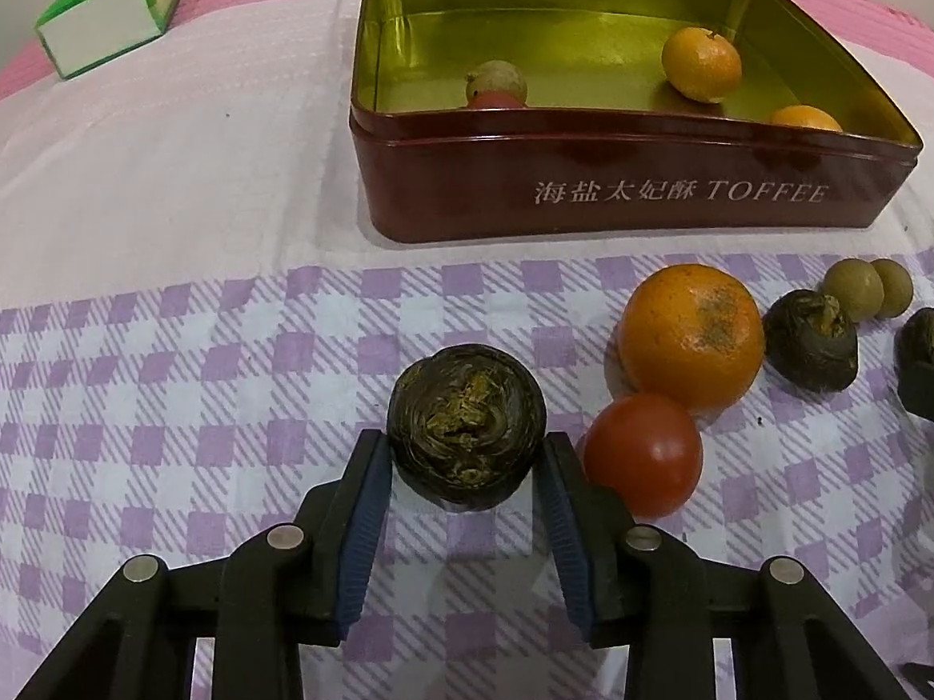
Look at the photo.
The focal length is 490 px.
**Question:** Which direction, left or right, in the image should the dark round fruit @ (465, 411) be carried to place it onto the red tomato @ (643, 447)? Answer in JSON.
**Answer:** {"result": "right"}

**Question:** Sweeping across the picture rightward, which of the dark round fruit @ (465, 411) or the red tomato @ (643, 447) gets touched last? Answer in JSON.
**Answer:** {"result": "the red tomato"}

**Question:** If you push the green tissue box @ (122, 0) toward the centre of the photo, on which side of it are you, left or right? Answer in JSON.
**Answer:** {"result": "left"}

